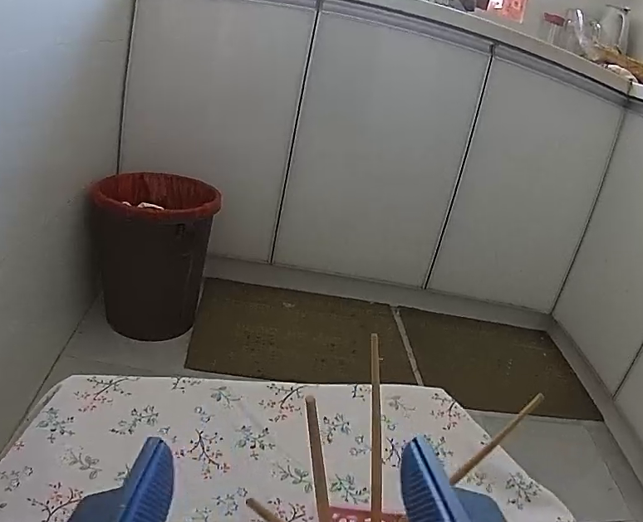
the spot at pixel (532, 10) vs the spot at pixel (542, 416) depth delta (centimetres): 43.9
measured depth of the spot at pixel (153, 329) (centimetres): 102.2
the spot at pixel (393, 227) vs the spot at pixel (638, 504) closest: spot at pixel (638, 504)
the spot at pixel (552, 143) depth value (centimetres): 115.8
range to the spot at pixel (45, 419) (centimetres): 43.6
